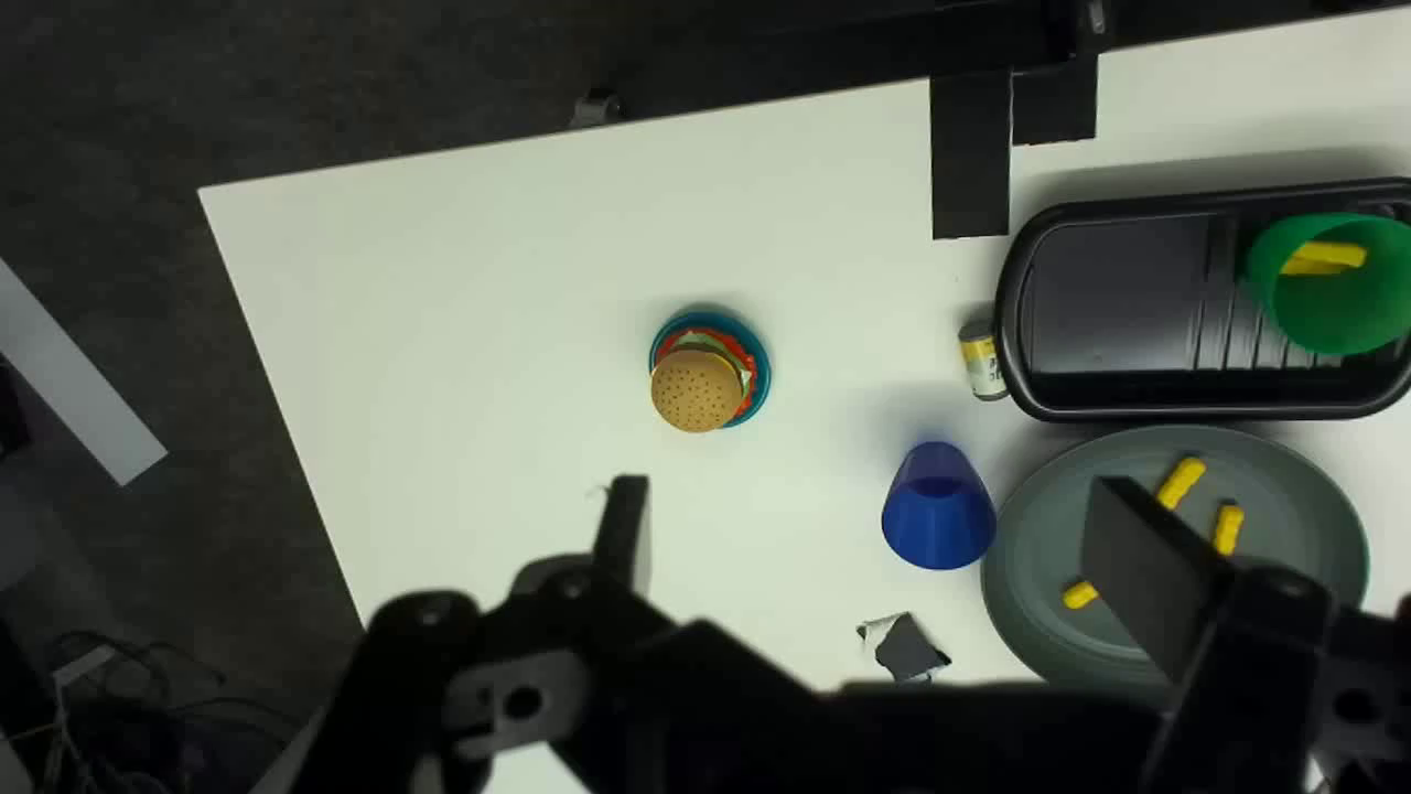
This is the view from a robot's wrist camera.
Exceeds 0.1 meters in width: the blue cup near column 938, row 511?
No
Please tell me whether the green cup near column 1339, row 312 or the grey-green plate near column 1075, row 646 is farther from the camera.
grey-green plate
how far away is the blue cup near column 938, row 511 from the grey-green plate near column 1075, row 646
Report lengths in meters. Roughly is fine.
0.21
